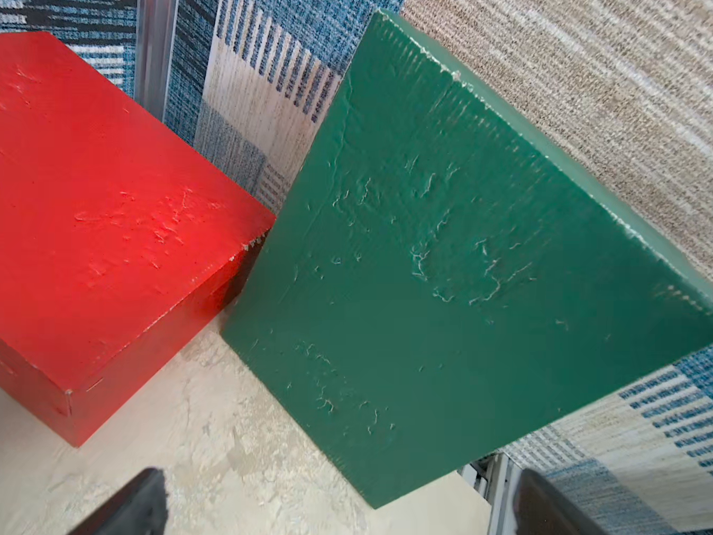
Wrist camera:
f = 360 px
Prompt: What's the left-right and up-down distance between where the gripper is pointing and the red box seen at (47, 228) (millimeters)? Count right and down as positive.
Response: [-221, -4]

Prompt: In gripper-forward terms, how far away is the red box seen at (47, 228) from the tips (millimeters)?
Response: 195

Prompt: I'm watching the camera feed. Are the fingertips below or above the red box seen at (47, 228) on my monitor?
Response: below

